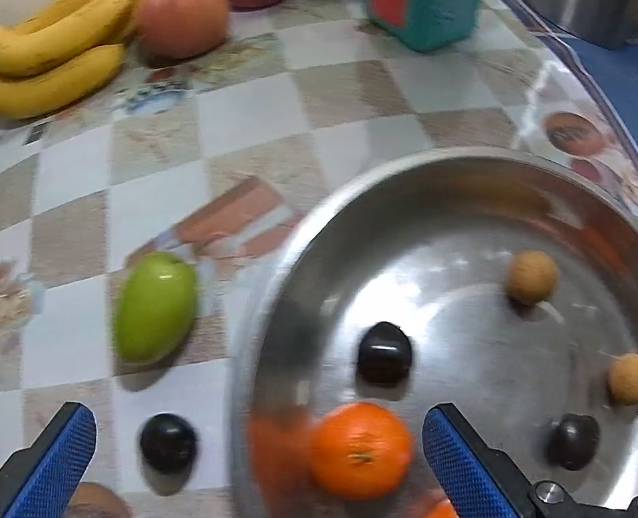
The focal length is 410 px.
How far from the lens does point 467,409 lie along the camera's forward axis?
0.564 feet

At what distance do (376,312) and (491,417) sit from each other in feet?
0.249

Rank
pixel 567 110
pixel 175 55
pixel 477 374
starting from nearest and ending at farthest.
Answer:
1. pixel 477 374
2. pixel 567 110
3. pixel 175 55

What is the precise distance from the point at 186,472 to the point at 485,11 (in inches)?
16.27

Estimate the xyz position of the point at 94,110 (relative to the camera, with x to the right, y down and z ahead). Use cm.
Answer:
(-17.2, -12.3, 27.2)

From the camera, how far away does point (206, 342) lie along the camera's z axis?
7.61 inches

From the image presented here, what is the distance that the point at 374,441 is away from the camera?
14.0 cm

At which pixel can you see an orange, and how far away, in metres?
[360,451], 0.138 metres

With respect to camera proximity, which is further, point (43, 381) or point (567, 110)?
point (567, 110)

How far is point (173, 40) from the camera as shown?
26.2cm

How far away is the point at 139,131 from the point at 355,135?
0.485 ft

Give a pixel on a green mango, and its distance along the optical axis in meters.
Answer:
(154,306), 0.169 meters

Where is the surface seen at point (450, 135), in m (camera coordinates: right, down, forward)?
(0.082, -0.076, 0.235)

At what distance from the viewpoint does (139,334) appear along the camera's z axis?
16.7 centimetres

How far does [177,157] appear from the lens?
0.794 feet

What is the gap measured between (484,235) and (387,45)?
6.60 inches

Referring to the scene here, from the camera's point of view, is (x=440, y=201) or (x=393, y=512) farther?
(x=440, y=201)

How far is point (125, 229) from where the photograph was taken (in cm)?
22.4

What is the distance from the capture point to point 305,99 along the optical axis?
0.253 meters
